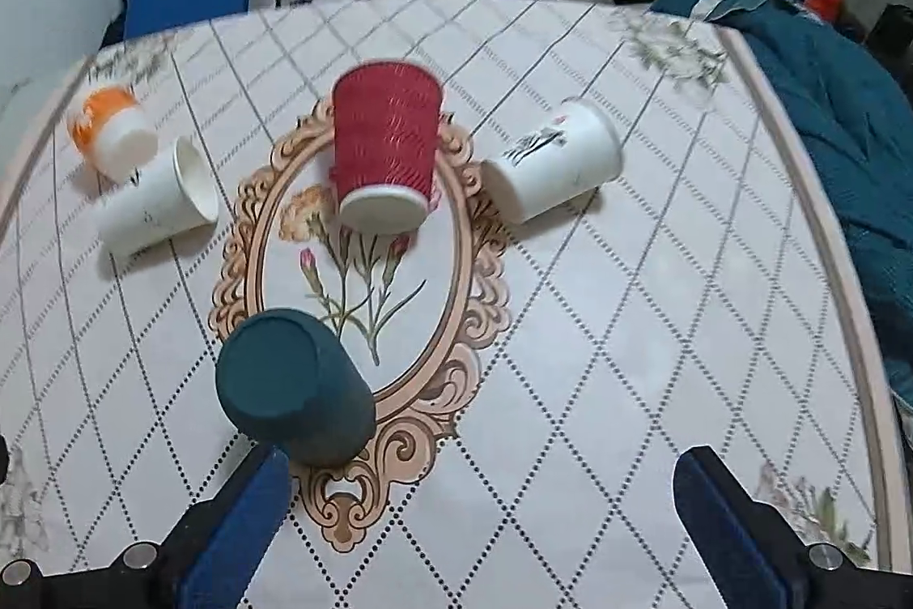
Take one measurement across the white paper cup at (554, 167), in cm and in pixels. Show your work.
Real size ≈ 5.5 cm
Endpoints: (536, 130), (570, 198)
Size in the image = sqrt((570 - 536)^2 + (198 - 130)^2) = 76 px
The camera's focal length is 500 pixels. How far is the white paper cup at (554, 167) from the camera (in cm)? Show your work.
Depth = focal length * real size / size in the image = 500 * 5.5 / 76 = 36.2 cm
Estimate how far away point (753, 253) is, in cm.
38.9
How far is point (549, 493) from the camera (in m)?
0.30
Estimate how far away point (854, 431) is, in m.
0.33
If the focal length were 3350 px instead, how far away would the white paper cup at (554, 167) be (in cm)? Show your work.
Depth = focal length * real size / size in the image = 3350 * 5.5 / 76 = 242.4 cm
